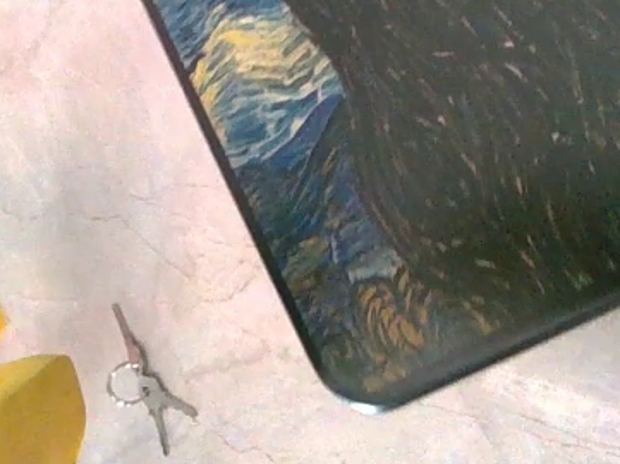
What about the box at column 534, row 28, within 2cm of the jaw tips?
Nope.
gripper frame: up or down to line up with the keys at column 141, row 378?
Down.
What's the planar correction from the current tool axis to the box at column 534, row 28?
Right by 2.3cm and up by 4.4cm.
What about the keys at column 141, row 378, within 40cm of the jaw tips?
Yep.
